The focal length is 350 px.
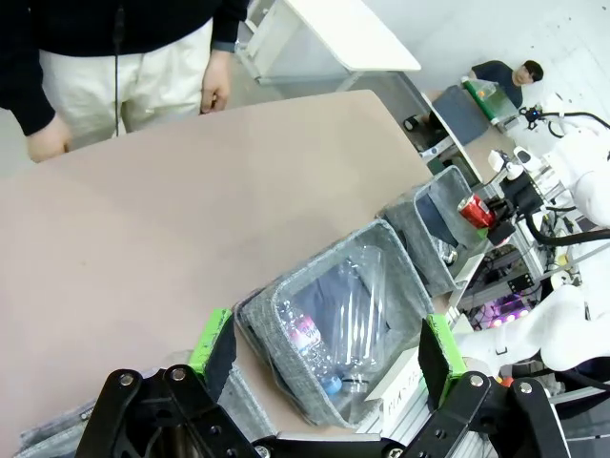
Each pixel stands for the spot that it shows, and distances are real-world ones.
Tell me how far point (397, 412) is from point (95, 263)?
0.503 meters

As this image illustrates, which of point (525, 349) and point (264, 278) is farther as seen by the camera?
point (525, 349)

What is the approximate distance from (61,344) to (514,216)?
2.549ft

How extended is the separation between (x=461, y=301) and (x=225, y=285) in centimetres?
188.7

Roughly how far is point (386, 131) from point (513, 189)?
41.5 cm

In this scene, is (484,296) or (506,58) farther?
(506,58)

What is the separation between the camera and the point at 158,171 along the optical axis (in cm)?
49.7

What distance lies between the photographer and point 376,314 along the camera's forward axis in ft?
1.997

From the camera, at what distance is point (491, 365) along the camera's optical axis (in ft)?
2.548

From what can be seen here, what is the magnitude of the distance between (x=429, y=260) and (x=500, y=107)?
1733mm

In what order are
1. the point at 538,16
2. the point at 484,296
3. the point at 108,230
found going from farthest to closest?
the point at 538,16 → the point at 484,296 → the point at 108,230

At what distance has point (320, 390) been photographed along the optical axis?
394 millimetres

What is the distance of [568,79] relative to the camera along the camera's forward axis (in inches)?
84.11

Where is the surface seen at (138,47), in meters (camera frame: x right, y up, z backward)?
(-0.261, 0.293, -0.444)

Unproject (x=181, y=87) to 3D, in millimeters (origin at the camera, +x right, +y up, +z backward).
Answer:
(-236, 279, -591)

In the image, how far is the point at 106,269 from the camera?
1.316ft

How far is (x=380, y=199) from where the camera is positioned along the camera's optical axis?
76.1 centimetres

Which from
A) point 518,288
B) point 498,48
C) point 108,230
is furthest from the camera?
point 498,48

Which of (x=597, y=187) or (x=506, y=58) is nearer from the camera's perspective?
(x=597, y=187)

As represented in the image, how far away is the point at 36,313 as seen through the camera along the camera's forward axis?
1.070ft

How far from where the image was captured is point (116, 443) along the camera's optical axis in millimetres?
70

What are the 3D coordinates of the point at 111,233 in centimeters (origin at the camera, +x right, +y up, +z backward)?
(-26.5, 0.1, -42.2)

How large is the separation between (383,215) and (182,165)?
0.413 meters
